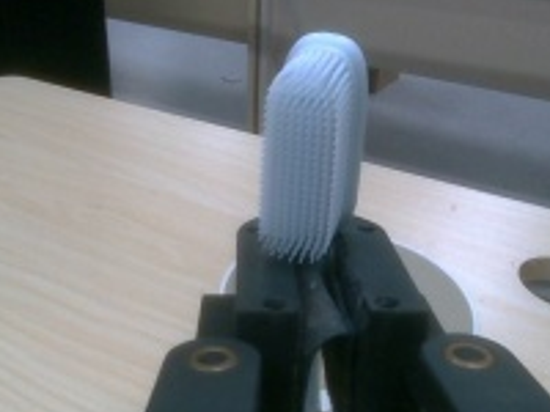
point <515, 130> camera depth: 201cm
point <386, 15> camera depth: 148cm
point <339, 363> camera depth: 8cm
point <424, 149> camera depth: 187cm
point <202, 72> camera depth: 238cm
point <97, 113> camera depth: 52cm
